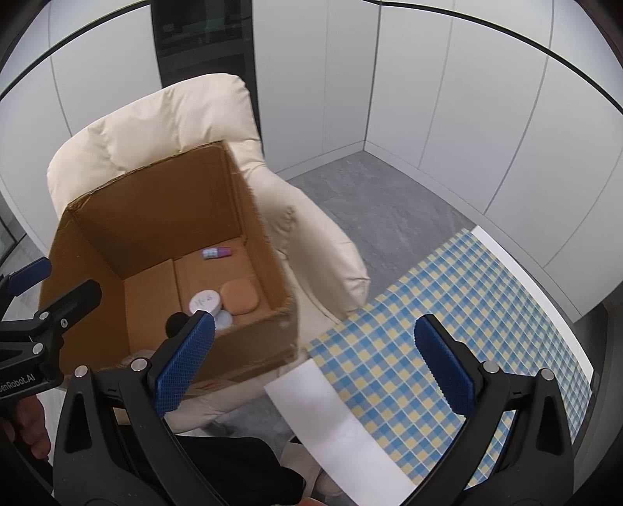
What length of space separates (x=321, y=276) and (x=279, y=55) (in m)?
0.940

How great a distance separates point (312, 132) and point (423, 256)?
837 millimetres

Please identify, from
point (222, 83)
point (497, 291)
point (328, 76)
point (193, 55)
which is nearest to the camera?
point (497, 291)

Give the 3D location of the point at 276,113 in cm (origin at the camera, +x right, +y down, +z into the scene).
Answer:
(-16.3, -60.6, 96.9)

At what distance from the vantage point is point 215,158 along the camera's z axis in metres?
0.322

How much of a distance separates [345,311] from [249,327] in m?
0.222

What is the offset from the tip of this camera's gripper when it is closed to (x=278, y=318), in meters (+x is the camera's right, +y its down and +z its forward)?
(-0.026, 0.017, 0.041)

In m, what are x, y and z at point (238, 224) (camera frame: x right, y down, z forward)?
(-0.141, -0.040, 0.442)

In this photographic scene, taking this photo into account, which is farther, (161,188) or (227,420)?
(227,420)

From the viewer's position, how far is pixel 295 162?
125.1cm

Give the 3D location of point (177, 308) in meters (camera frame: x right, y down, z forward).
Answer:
(-0.235, 0.110, 0.360)

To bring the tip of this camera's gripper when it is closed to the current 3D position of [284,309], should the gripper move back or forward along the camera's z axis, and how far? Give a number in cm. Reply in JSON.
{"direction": "forward", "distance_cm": 3.4}

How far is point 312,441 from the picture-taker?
0.732 ft

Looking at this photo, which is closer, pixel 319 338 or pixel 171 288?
pixel 319 338

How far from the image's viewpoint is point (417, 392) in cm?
25.8

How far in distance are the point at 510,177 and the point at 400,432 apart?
3.795ft

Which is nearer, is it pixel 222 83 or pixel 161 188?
pixel 161 188

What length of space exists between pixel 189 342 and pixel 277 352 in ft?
0.616

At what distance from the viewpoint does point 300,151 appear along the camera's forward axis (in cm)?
122.1

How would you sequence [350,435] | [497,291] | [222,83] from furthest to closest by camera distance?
[222,83], [497,291], [350,435]

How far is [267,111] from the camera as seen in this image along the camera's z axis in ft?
3.054

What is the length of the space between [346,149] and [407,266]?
873 millimetres

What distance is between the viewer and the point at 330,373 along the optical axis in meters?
0.281

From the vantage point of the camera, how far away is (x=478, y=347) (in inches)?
11.42

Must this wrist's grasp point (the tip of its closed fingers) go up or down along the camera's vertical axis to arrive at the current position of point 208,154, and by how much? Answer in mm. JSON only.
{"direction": "up", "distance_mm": 172}

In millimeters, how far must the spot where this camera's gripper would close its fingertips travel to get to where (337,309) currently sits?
247

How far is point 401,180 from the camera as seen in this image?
4.328ft
